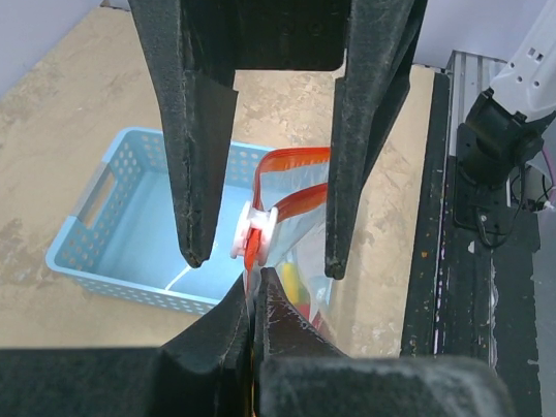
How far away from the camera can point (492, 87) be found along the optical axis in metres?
0.461

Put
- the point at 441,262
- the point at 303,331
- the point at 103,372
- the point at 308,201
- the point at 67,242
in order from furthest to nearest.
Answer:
the point at 441,262, the point at 67,242, the point at 308,201, the point at 303,331, the point at 103,372

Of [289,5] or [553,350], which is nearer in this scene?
[289,5]

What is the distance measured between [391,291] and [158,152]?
35.7 cm

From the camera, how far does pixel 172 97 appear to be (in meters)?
0.094

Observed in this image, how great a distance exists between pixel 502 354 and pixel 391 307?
0.420ft

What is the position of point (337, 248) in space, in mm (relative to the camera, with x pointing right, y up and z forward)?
(15, -10, 98)

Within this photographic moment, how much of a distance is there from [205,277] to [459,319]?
30.6 cm

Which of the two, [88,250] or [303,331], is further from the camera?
[88,250]

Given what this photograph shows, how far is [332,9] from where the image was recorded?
125 millimetres

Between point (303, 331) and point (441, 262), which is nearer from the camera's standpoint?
point (303, 331)

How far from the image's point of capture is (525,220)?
1.767 feet

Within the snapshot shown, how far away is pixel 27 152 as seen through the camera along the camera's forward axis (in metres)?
0.608

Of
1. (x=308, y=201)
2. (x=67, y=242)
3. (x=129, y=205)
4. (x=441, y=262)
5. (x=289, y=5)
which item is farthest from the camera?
(x=129, y=205)

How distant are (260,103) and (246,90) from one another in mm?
42

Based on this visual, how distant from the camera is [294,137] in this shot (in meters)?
0.631

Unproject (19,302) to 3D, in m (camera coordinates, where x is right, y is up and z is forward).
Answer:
(-0.307, -0.112, 0.473)

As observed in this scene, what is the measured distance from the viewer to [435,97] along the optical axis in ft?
2.269

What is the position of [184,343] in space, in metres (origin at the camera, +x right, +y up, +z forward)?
(-0.019, -0.027, 0.080)

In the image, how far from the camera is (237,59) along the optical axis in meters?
0.142

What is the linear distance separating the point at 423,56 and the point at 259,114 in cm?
36.1

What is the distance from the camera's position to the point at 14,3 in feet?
2.194

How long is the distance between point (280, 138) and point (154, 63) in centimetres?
54.2
